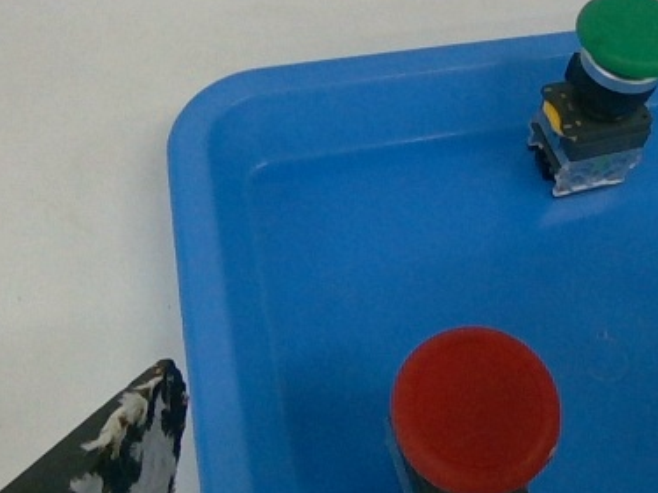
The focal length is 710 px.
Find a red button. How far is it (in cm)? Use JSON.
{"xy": [476, 409], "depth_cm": 15.6}
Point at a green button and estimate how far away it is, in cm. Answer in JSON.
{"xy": [629, 39], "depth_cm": 22.8}
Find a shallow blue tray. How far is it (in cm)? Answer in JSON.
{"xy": [283, 311], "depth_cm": 24.7}
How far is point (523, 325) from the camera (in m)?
0.253
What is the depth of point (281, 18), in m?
0.332
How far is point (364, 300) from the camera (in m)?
0.252
